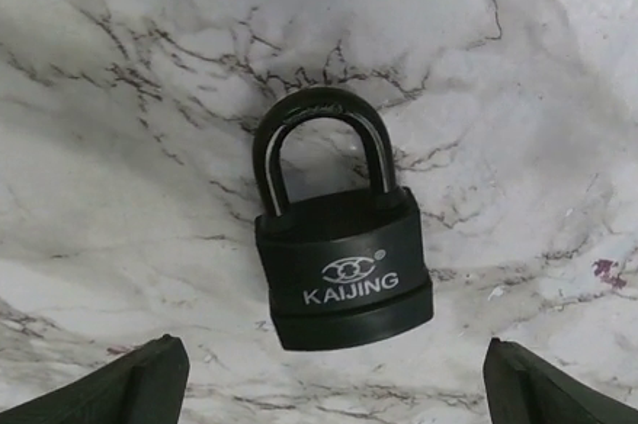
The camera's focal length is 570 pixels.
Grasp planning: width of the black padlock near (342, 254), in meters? 0.051 meters.
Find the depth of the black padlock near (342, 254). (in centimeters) 17.6 centimeters.
